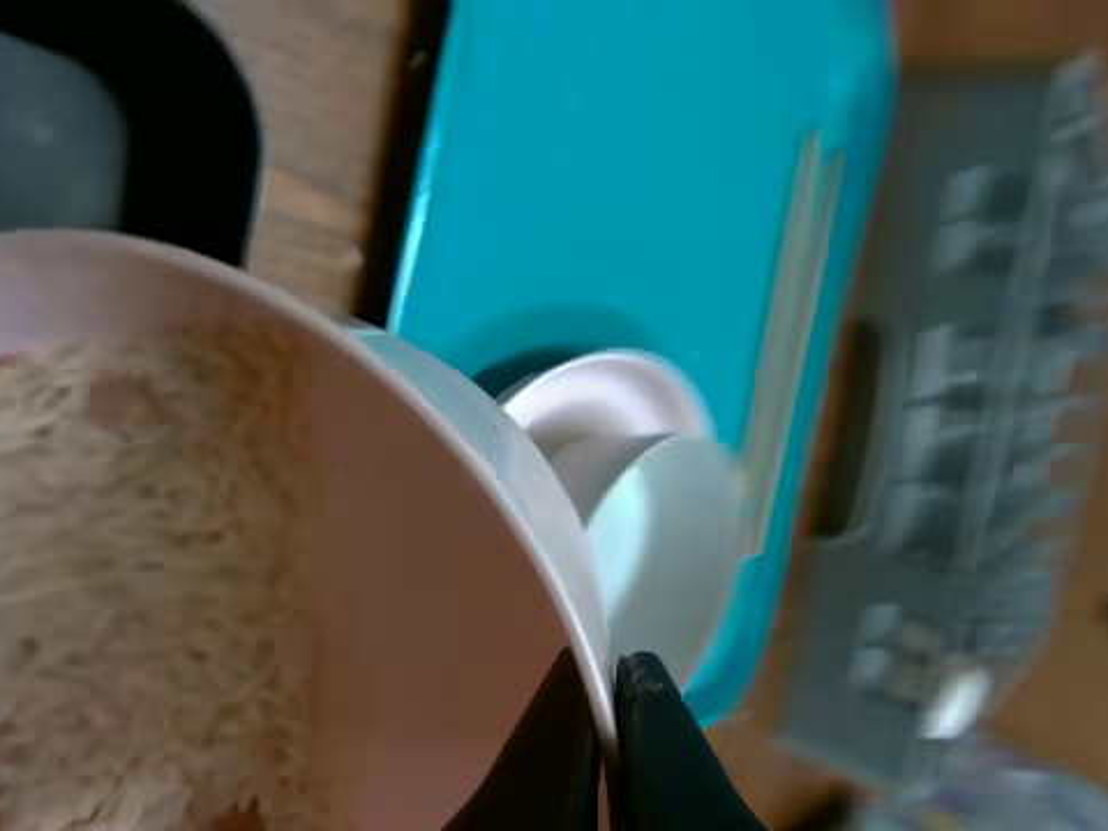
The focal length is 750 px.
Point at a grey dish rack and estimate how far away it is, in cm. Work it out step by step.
Position in the image: (1009, 227)
Edge pixels: (885, 786), (1045, 65)
Apparent size = sqrt((1045 - 885)^2 + (786 - 65)^2) = 739 px
Real size ≈ 46.9 cm
Depth = focal length * real size / apparent size = 750 * 46.9 / 739 = 47.6 cm
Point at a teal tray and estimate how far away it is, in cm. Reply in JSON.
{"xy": [624, 116], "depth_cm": 28.9}
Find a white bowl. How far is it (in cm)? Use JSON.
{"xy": [656, 601], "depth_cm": 32.0}
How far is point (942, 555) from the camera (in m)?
0.483
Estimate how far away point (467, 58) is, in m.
0.229
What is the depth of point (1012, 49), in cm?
68.3
